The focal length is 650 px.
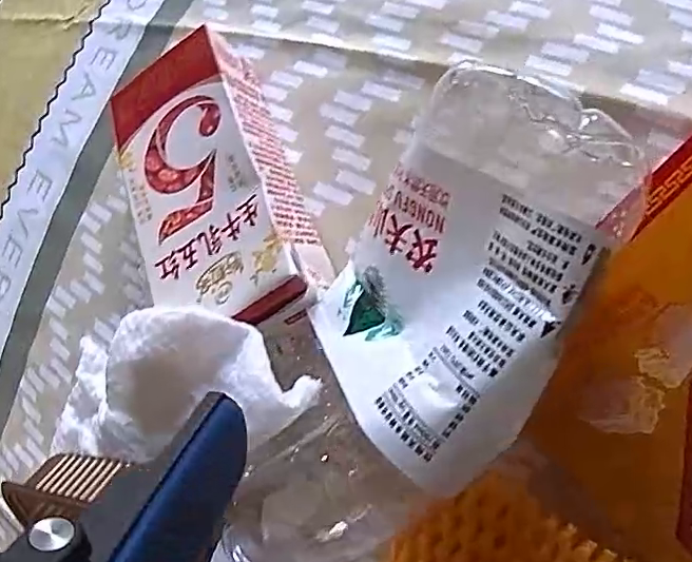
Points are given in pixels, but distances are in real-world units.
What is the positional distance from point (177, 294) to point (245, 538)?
0.257 feet

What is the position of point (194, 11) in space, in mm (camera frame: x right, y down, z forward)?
(-77, -127, 289)

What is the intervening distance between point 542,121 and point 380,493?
0.351ft

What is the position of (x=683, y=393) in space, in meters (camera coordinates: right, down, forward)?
(0.083, 0.030, 0.146)

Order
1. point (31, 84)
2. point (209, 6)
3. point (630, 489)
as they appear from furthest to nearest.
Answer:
point (31, 84), point (209, 6), point (630, 489)

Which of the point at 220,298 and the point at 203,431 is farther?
the point at 220,298

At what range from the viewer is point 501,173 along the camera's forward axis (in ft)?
0.462

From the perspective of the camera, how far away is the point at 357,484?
174 mm

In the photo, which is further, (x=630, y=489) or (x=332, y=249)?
(x=332, y=249)

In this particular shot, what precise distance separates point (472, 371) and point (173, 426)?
0.352 ft

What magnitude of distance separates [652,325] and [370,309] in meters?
0.074

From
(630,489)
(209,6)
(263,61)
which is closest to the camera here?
(630,489)

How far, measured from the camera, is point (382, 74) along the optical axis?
0.764 ft

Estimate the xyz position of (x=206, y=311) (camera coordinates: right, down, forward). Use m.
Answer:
(-0.041, 0.009, 0.187)

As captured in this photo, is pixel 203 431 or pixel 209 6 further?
pixel 209 6

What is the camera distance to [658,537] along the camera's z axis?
14.6cm

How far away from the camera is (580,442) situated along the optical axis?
15.5 cm

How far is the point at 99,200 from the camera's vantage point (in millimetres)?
284

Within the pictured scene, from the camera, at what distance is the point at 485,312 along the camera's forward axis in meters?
0.136

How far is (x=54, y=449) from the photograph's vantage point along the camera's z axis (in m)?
0.245

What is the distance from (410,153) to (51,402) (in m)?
0.207

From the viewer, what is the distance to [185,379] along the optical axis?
19.1cm

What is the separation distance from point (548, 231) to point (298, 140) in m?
0.134
